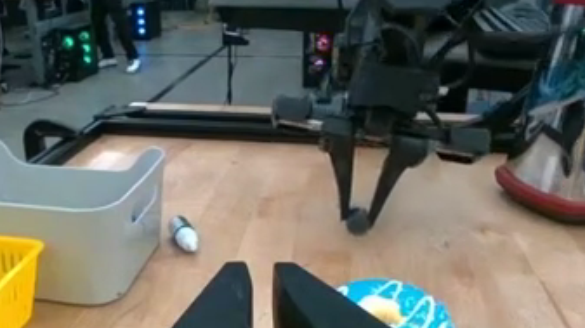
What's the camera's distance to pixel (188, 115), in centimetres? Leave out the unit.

81.1

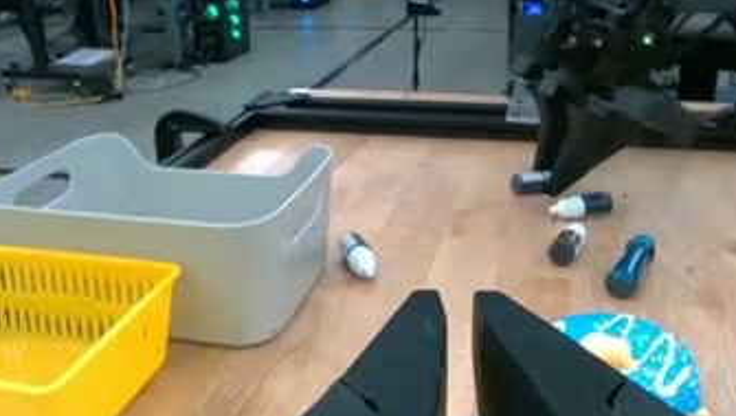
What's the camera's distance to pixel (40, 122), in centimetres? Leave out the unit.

352.1

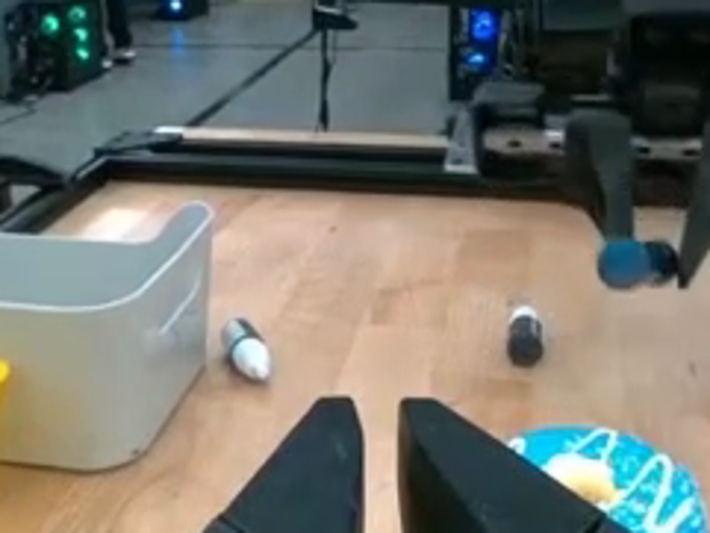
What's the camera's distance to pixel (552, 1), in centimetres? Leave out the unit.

66.1

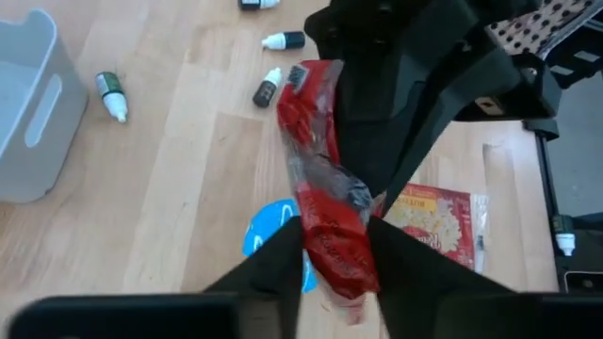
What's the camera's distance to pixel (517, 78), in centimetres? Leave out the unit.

11.8

